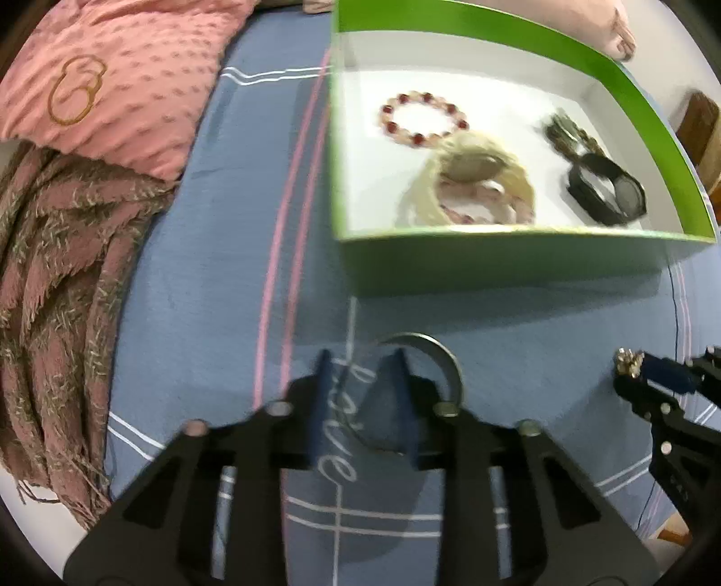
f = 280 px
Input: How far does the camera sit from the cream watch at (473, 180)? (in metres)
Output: 0.132 m.
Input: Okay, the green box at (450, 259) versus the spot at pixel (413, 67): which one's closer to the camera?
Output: The green box at (450, 259).
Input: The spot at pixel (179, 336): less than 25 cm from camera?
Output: Yes.
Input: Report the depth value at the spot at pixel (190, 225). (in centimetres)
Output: 14.7 cm.
